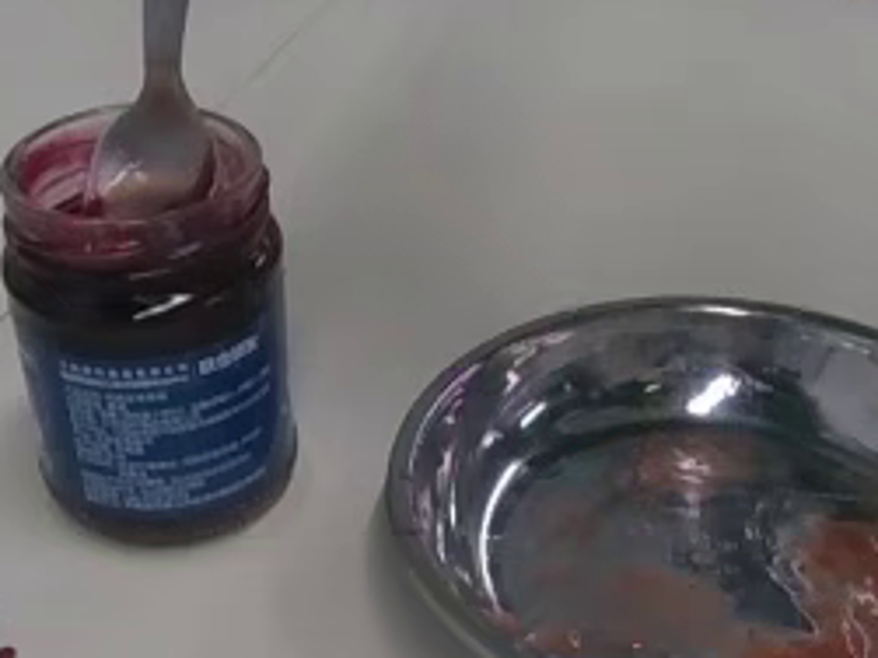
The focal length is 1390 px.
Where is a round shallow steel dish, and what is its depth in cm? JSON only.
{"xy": [606, 477], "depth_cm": 31.0}
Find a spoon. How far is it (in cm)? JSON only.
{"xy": [155, 155], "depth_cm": 27.4}
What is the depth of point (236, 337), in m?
0.28
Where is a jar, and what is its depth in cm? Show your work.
Position in the image: (148, 320)
Edge pixels: (15, 334), (280, 316)
Size in the image = √((280 − 15)² + (334 − 316)²) = 266 px
True size ≈ 5.4 cm
Distance = focal length × true size / size in the image = 1390 × 5.4 / 266 = 28.2 cm
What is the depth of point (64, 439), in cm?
29.3
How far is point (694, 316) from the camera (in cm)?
32.7
